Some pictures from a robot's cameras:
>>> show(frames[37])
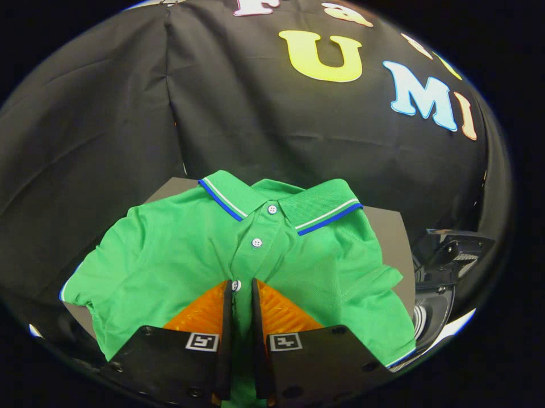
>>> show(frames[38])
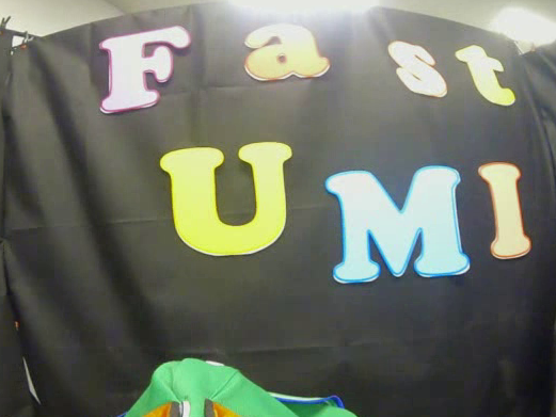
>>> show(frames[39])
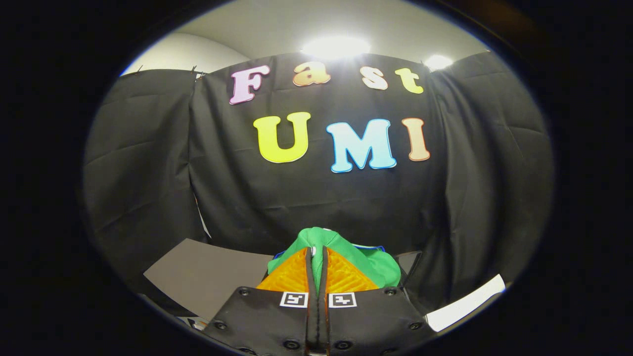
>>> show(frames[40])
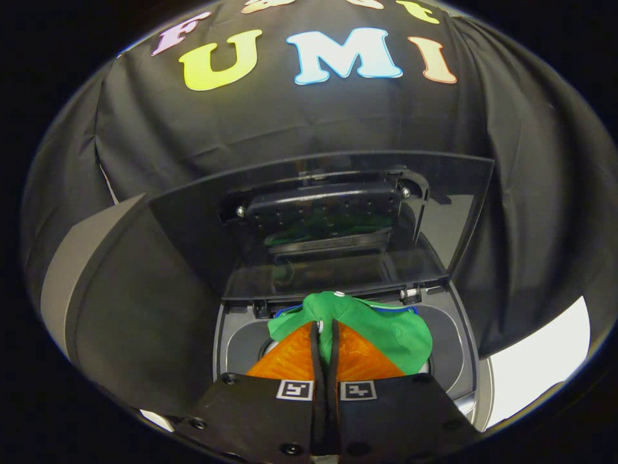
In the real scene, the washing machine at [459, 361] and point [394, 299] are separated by 16 cm, point to point.
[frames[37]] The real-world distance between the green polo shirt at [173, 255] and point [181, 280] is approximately 3 cm.
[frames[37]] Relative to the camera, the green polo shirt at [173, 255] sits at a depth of 15 cm.
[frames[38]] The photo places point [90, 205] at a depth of 76 cm.
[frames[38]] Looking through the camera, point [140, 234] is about 77 cm away.
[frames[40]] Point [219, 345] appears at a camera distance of 28 cm.
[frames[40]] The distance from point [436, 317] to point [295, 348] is 26 cm.
